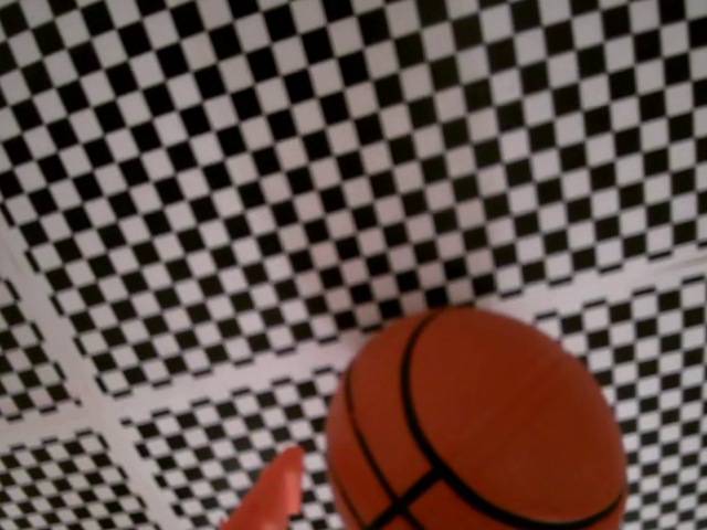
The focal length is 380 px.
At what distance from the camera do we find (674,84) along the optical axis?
9.5cm

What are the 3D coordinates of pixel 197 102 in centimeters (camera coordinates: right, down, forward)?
(-3.9, -4.2, 9.7)

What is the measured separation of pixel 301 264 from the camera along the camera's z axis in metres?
0.111

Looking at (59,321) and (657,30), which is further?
(59,321)

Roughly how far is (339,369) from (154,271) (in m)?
0.063

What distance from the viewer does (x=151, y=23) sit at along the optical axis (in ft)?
0.300

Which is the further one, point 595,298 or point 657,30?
point 595,298

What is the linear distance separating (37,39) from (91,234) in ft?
0.164

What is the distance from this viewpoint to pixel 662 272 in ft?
0.363

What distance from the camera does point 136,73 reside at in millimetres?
95

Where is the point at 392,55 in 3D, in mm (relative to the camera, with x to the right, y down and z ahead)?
(10, -52, 94)

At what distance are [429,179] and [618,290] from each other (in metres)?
0.065

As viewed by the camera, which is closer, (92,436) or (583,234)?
(583,234)

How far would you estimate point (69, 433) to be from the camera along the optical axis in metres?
0.130

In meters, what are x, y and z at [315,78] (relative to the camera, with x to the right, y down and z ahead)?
(-0.009, -0.047, 0.095)

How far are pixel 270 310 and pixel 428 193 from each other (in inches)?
2.25

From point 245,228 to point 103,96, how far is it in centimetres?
4.7

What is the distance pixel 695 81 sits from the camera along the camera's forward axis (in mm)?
95

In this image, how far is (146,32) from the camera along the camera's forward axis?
9.2 cm

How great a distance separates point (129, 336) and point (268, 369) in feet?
0.143

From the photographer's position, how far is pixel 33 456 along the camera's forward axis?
13.4cm
